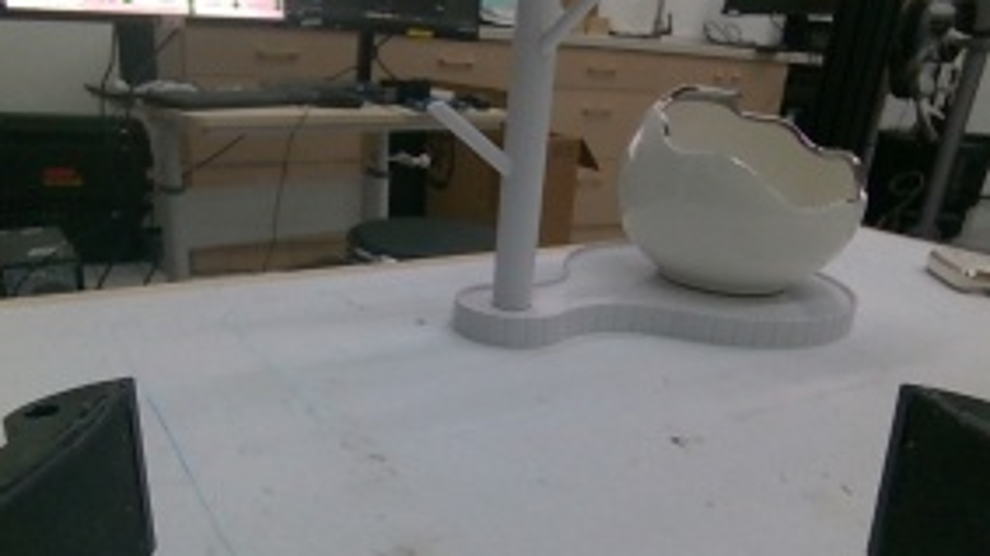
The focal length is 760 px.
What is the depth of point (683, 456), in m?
0.281
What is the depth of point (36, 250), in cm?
159.6
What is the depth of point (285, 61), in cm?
244.6
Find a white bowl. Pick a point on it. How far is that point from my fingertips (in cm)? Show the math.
Where the fingertips would meet: at (498, 421), depth: about 11.4 cm
White bowl: at (739, 201), depth: about 38.5 cm
Forward = object depth - fingertip depth = 38.5 - 11.4 = 27.1 cm
Right of the fingertips: about 14.6 cm
Down from the fingertips: about -9.4 cm
Distance = sqrt(forward^2 + right^2 + down^2) = sqrt(27.1^2 + 14.6^2 + (-9.4)^2) = 32.2 cm
